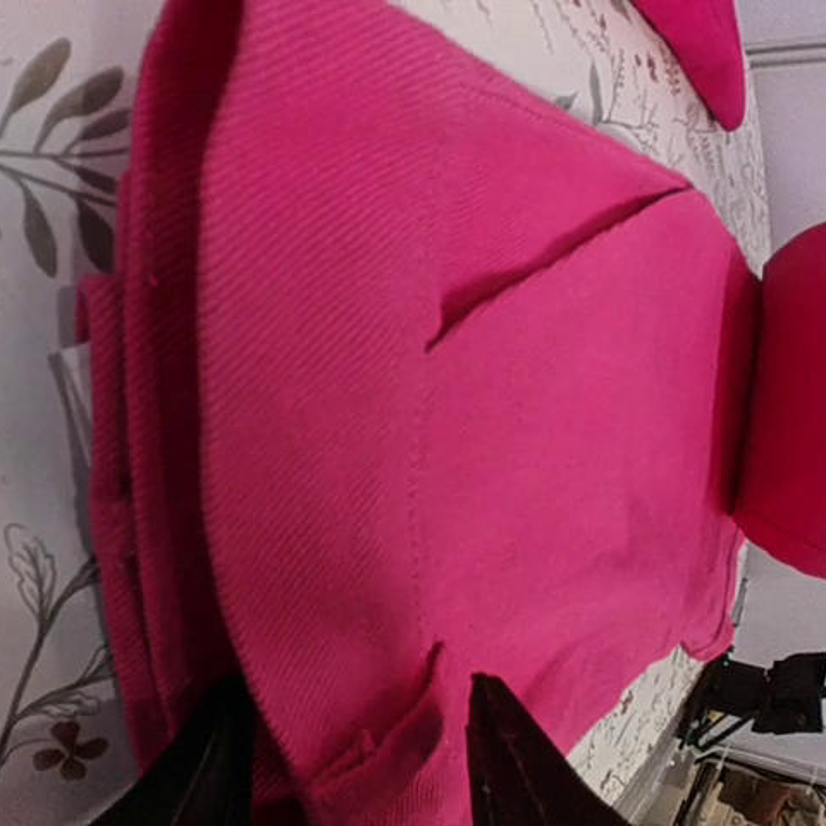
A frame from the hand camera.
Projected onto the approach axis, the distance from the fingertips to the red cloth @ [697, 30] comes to 22.1 cm.
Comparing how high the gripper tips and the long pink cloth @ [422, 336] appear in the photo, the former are lower.
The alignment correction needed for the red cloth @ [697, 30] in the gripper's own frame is 17.2 cm right and 16.4 cm up.
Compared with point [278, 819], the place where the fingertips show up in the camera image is higher.
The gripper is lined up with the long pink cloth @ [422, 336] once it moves 1.1 cm right and 5.4 cm up.
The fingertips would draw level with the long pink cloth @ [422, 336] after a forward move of 3.6 cm.
